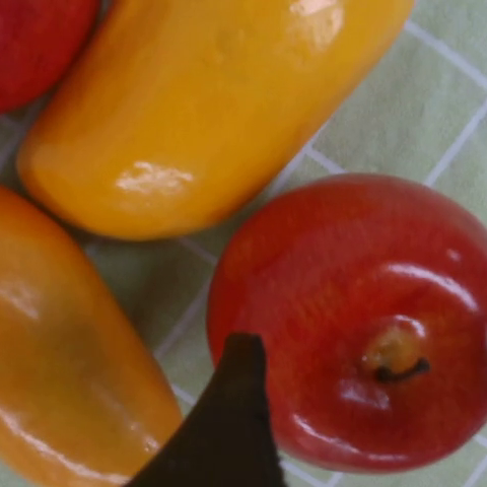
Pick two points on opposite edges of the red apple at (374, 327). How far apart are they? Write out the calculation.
Actual size ≈ 7.6 cm
Edge pixels: (272, 199), (465, 441)
Size in the image = √((465 − 272)² + (441 − 199)²) = 310 px
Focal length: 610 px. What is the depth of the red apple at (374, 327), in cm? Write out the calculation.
Depth = focal length × actual size ÷ size in the image = 610 × 7.6 ÷ 310 = 15.0 cm
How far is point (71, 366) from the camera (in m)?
0.163
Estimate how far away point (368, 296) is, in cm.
14.1
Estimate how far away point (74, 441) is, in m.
0.164
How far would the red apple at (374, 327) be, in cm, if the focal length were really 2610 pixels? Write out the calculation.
Depth = focal length × actual size ÷ size in the image = 2610 × 7.6 ÷ 310 = 64.0 cm
